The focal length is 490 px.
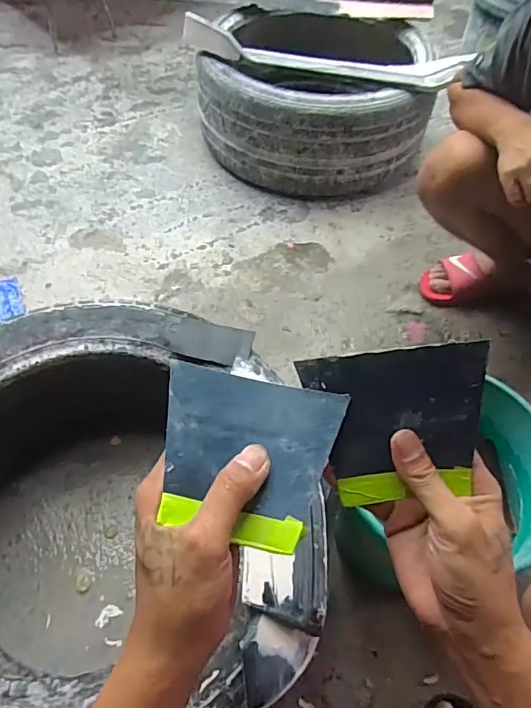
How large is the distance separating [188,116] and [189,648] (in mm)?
1528

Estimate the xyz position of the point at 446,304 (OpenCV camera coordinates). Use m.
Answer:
(0.400, -0.110, 1.078)

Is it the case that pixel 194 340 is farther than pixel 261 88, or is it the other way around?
pixel 261 88

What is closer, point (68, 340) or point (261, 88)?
point (68, 340)

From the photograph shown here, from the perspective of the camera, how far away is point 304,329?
3.368ft

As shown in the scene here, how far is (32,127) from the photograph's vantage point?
4.643 feet

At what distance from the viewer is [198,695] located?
47.7cm

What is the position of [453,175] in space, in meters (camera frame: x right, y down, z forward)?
(0.301, -0.285, 0.778)

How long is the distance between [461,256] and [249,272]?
1.577 ft

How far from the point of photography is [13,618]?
2.282 ft

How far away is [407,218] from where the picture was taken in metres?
1.271

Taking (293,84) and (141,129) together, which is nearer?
(293,84)

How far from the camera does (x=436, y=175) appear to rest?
30.98 inches

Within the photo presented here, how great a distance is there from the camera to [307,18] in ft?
4.499

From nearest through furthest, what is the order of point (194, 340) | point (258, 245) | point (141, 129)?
1. point (194, 340)
2. point (258, 245)
3. point (141, 129)

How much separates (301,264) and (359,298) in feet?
0.531

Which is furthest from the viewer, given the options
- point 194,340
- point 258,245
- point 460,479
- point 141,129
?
point 141,129

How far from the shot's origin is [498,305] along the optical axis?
1043mm

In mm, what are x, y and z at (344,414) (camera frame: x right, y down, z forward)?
(50, 39, 311)

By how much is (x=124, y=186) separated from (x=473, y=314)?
921 mm

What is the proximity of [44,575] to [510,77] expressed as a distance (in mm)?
1025

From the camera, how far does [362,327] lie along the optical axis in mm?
1043

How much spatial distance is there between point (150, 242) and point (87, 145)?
0.456 m
